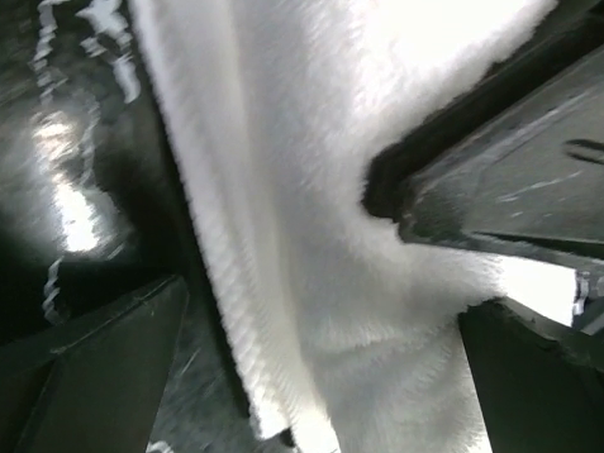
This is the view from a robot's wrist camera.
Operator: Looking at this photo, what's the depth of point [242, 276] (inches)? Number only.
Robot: 6
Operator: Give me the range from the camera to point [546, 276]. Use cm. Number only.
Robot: 13
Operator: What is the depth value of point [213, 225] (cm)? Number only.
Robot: 15
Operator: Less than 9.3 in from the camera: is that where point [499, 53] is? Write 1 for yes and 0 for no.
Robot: 1
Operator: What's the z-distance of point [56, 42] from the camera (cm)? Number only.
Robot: 12
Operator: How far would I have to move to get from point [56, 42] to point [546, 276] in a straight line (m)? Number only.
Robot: 0.14
